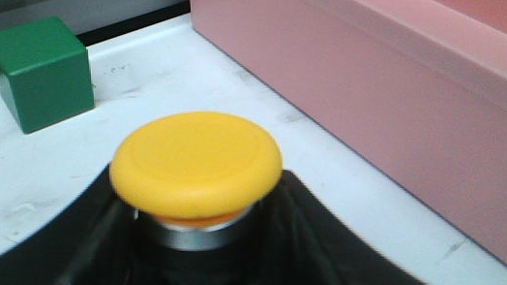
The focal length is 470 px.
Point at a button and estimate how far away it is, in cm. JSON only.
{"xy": [196, 167], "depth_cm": 10.0}
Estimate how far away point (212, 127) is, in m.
0.11
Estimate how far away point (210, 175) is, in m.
0.10
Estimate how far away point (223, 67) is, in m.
0.36
